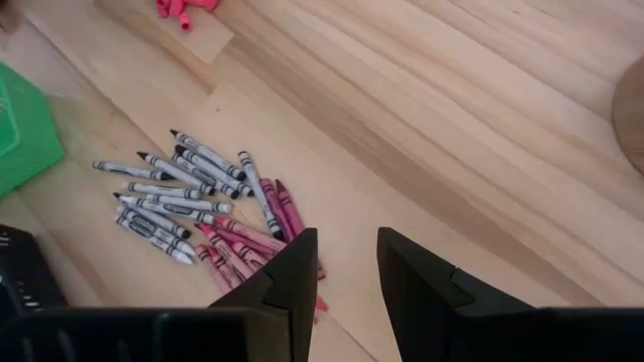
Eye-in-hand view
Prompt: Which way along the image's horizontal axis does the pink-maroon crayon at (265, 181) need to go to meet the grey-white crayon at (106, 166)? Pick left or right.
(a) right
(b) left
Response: b

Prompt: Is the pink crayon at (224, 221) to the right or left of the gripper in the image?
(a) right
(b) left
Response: b

